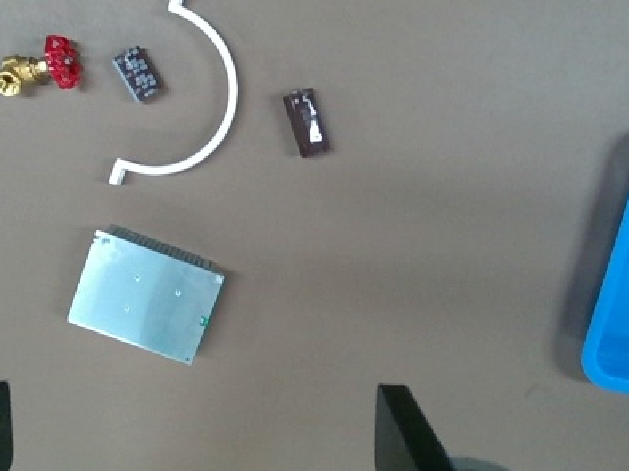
From the end effector fingertips to the small dark component at (302, 109) it is 17.5 inches.
